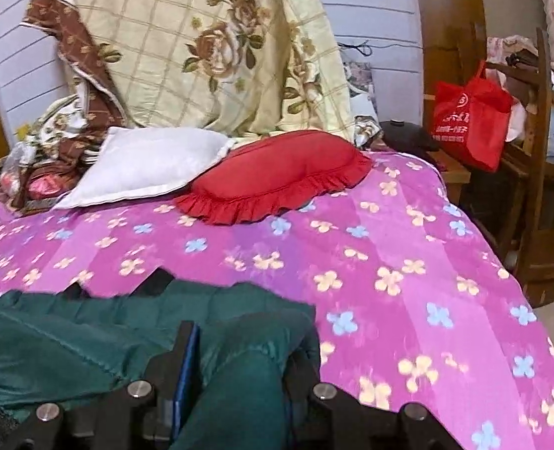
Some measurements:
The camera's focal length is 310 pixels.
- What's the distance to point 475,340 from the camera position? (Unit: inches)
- Approx. 11.5in.
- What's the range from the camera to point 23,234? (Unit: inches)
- Approx. 22.7in.
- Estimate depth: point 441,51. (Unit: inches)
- Approx. 35.6in.
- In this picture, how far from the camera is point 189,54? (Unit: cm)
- Approx. 81.1cm.
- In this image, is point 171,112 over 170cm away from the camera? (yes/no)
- No.
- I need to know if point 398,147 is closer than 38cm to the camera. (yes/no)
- No.
